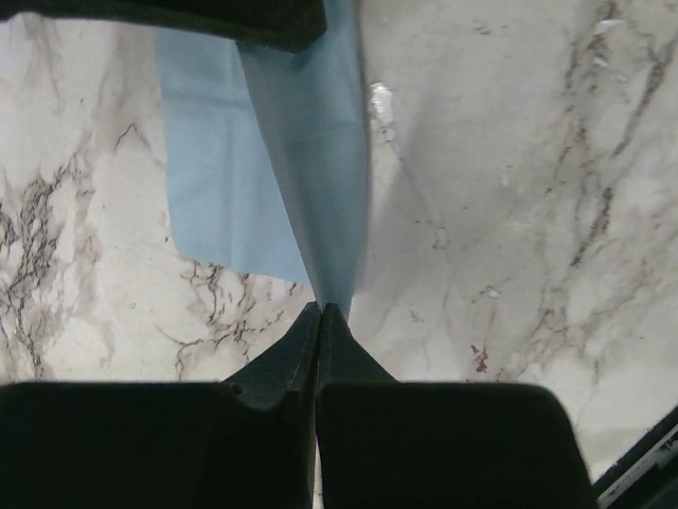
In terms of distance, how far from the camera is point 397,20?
0.441 feet

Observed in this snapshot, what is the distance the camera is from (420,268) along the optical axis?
0.168 metres

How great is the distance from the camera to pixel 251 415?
0.138 ft

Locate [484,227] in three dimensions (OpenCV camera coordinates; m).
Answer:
(0.053, -0.012, 0.155)

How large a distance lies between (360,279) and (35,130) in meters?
0.161

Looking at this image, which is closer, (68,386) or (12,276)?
(68,386)

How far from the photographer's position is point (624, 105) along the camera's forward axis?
12.9cm

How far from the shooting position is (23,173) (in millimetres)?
197

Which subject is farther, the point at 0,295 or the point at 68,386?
the point at 0,295

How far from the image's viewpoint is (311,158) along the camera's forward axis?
15.9 cm

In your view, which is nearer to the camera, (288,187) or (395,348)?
(288,187)

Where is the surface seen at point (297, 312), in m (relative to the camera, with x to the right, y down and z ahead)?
(-0.021, 0.024, 0.192)

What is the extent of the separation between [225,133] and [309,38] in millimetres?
61

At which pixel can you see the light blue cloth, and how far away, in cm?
[228,169], 17.1 cm

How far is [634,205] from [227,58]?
153 millimetres

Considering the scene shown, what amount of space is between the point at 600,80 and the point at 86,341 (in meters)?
0.273

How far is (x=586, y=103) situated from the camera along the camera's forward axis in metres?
0.131

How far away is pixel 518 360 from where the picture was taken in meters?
0.175
